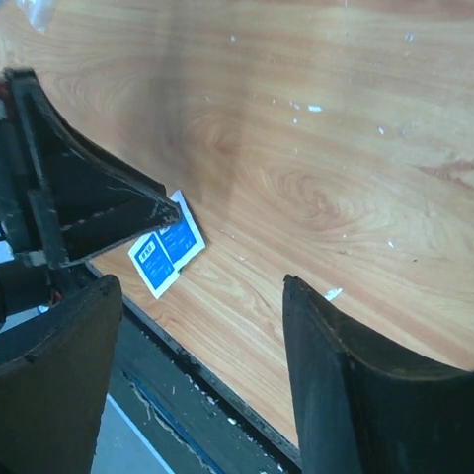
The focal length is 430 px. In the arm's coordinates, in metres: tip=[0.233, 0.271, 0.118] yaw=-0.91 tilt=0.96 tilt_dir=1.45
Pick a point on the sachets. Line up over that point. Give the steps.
Sachets: pixel (165, 252)
Going straight down, the gripper lands at: (350, 231)
Gap right in the image ≈ -0.154 m
Gap up in the image ≈ -0.045 m
Image right, in the arm's axes = (cos(yaw), sin(yaw)) = (cos(-0.91), sin(-0.91)) = (0.614, -0.790)
Image up, in the arm's axes = (-sin(yaw), cos(yaw)) = (0.790, 0.614)
Move = gap right × image right + gap up × image up = -0.154 × (0.614, -0.790) + (-0.045) × (0.790, 0.614) = (-0.130, 0.094) m
New position = tip + move = (0.233, 0.271) + (-0.130, 0.094) = (0.103, 0.365) m
Length of the move = √((-0.130)² + 0.094²) = 0.160 m
Lined up already (within 0.02 m)? 0.160 ≥ 0.02, so no
